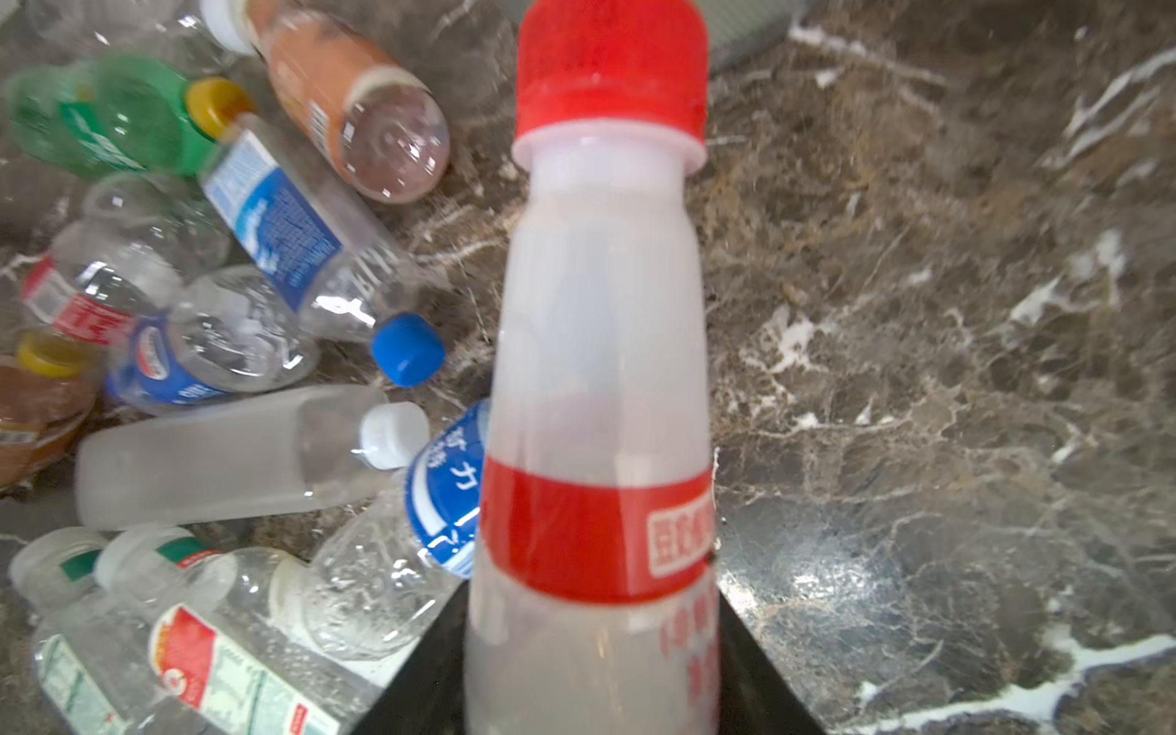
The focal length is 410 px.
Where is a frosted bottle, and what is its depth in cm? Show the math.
Pixel: (296, 450)
Endpoints: (243, 399), (260, 515)
Size in pixels = √((260 - 243)² + (515 - 399)²) = 117 px
Actual size ≈ 5.5 cm
Distance from the camera = focal length × actual size / size in pixels = 410 × 5.5 / 117 = 19.3 cm
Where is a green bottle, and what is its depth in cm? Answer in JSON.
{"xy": [116, 113], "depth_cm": 23.2}
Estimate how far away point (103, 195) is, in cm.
22.8
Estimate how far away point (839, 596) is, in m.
0.182
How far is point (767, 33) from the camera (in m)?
0.185
